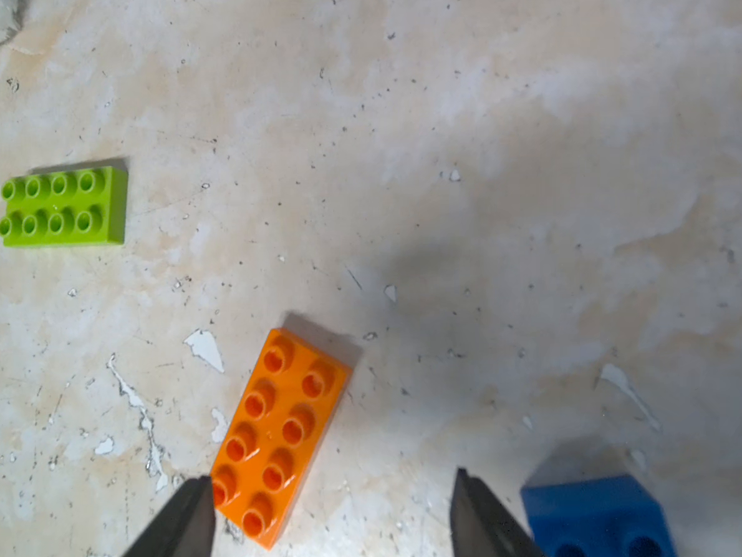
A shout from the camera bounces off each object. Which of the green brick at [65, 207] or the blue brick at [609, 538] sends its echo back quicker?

the blue brick

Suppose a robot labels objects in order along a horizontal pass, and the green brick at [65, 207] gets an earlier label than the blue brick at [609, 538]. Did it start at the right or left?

left

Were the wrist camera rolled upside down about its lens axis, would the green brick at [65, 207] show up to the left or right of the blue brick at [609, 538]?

right

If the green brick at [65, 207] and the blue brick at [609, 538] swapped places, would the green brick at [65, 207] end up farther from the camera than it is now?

no

